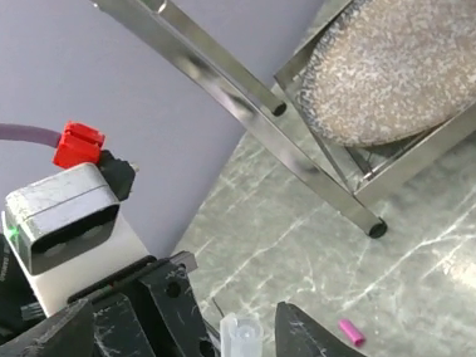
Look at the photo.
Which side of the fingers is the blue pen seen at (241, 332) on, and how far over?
1.9 cm right.
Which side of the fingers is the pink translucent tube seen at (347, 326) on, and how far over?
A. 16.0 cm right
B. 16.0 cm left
A. 16.0 cm right
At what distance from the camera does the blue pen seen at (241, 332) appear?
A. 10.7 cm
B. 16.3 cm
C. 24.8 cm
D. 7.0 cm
B. 16.3 cm
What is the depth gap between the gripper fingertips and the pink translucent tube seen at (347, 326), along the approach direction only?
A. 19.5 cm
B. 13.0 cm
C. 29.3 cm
A. 19.5 cm
